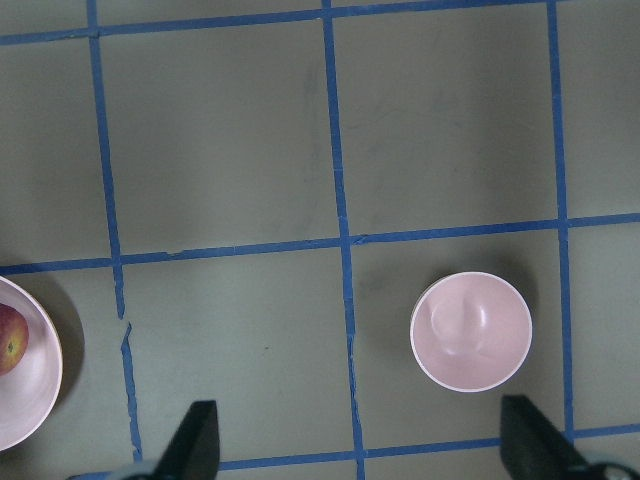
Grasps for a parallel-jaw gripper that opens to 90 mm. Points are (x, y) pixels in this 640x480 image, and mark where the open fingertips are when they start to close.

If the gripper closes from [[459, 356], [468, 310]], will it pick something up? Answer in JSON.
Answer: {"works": false, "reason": "misses"}

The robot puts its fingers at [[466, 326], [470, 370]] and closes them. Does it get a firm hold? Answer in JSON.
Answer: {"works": false, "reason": "too_narrow"}

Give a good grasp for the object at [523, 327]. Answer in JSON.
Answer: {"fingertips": [[452, 338], [459, 400]]}

